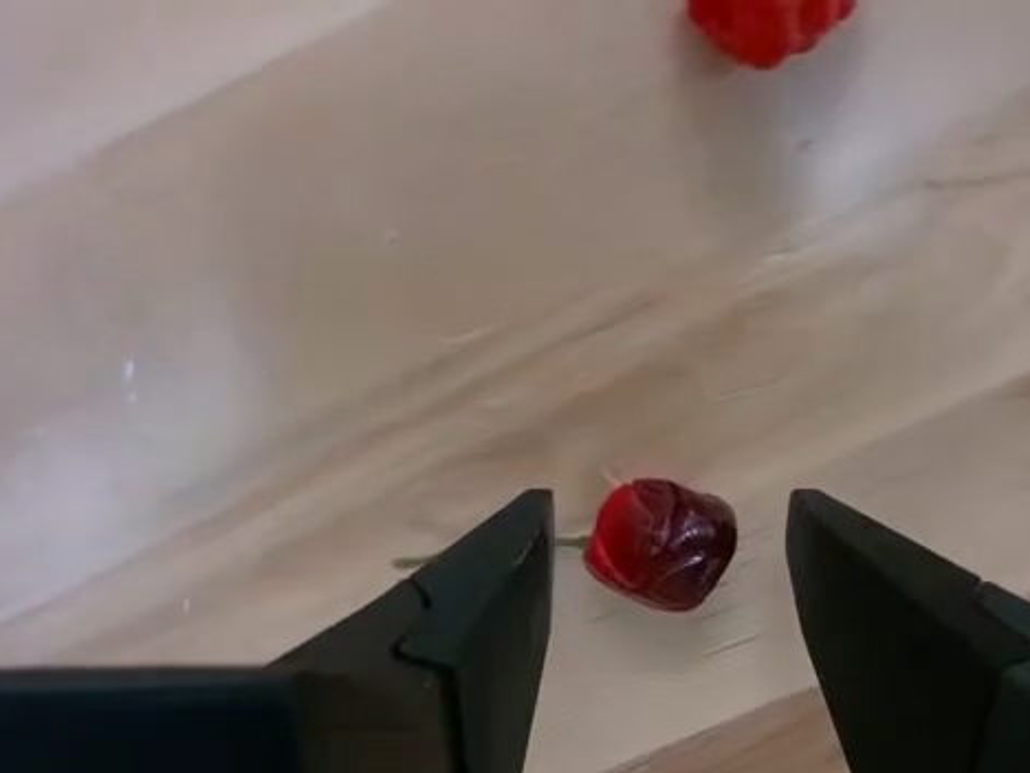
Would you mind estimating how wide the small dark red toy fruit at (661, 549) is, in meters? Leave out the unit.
0.021

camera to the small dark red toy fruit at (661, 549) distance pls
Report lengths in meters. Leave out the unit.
0.107

